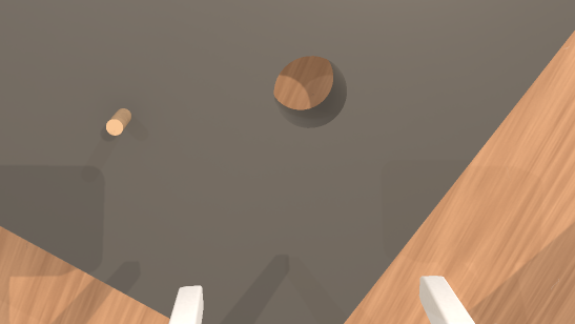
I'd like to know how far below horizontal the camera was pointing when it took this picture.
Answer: 71°
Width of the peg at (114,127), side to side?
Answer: 0.5 centimetres
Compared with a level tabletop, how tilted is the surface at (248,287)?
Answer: 0°
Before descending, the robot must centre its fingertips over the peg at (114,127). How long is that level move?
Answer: 5.8 centimetres
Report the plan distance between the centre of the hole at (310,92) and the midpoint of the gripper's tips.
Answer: 3.0 centimetres
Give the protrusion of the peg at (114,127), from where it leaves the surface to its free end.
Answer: 1.5 centimetres
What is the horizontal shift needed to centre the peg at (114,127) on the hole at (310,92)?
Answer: 6.3 centimetres
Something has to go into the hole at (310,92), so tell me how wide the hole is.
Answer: 2.5 centimetres
